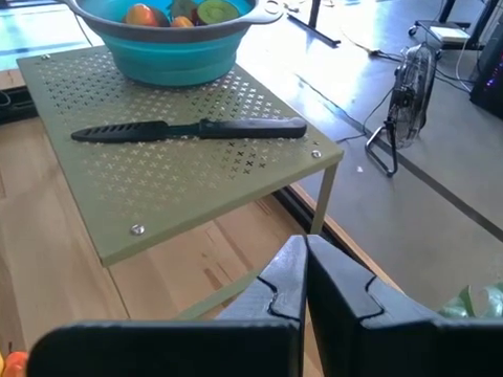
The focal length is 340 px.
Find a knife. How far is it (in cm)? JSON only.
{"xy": [250, 129], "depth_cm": 32.9}
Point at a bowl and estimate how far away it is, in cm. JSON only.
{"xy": [169, 57], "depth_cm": 32.6}
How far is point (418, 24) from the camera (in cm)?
337.0
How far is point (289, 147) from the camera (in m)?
0.329
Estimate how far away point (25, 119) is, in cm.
55.3
